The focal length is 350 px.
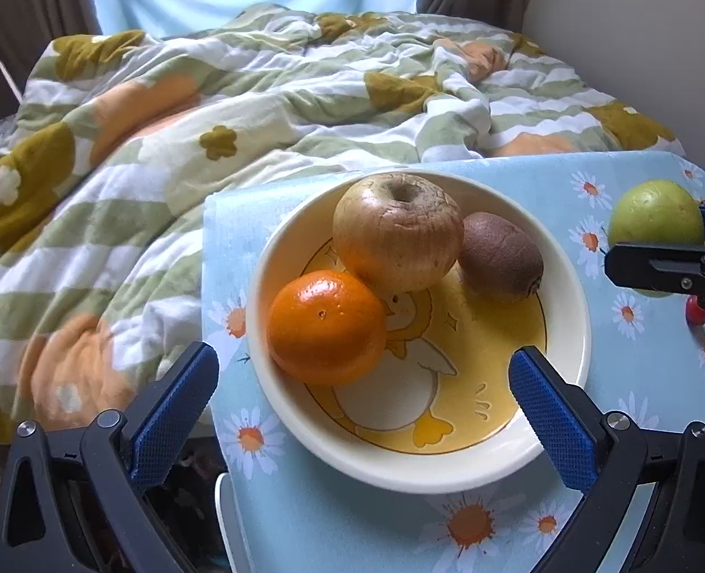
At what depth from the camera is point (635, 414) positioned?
0.174 m

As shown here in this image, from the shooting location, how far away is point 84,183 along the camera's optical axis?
0.451 meters

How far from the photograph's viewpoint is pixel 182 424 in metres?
0.085

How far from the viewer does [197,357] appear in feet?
0.333

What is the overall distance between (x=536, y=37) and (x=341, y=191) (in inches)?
56.29

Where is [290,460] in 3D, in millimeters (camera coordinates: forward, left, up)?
(169, 34, -95)

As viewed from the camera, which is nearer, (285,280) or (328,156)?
(285,280)

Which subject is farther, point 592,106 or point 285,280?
point 592,106

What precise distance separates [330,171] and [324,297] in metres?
0.355

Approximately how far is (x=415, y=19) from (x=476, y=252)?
115.1 cm

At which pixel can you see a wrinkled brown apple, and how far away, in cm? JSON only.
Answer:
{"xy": [399, 232], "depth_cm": 16.1}

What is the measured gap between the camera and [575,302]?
181 millimetres

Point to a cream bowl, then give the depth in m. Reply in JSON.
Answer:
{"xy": [562, 308], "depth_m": 0.190}

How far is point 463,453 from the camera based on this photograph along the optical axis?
160 mm

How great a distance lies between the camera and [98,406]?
13.40 inches

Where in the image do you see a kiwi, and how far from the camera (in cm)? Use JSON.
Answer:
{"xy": [502, 258], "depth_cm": 18.7}

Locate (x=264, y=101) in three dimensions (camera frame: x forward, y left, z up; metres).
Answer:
(0.536, 0.161, 0.323)

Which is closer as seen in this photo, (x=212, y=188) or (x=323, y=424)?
(x=323, y=424)

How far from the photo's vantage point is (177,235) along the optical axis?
18.15 inches

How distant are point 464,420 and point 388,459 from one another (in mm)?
50
